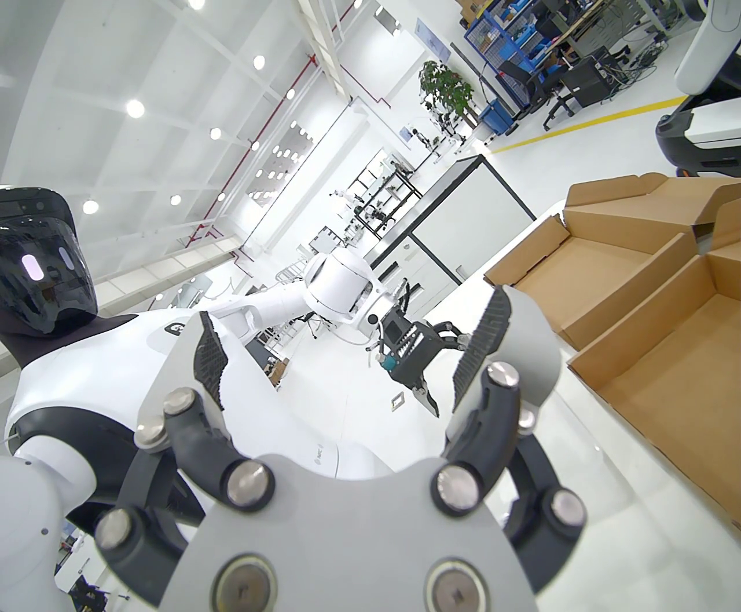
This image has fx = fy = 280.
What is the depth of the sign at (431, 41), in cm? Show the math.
Physical span ≈ 72.0 cm
Opposite edges: (415, 24), (448, 59)
Span in pixels = √((448 - 415)² + (59 - 24)²) = 48 px
Distance from the camera = focal length · physical span / span in pixels = 280 · 72.0 / 48 = 420.0 cm
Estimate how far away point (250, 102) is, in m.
4.687
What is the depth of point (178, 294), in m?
6.017
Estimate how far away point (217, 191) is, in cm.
574.4
